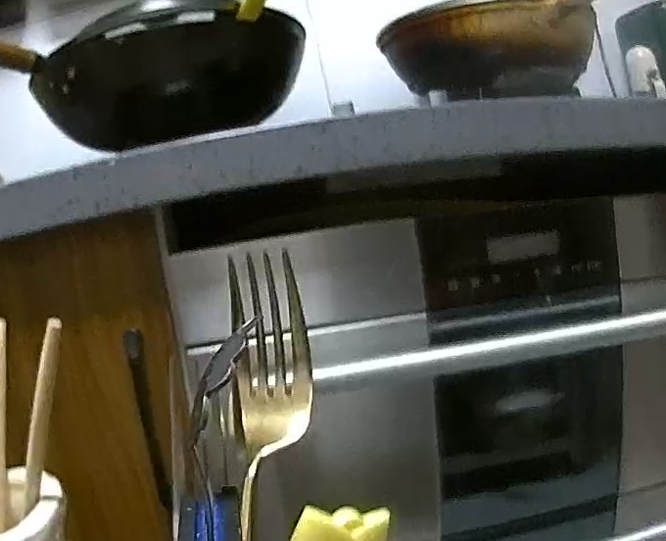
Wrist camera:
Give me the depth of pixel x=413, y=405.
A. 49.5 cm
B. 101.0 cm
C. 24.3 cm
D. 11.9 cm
A
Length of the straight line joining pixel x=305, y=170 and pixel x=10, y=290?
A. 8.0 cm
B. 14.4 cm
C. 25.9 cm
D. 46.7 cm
C
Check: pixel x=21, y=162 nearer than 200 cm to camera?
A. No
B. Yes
B
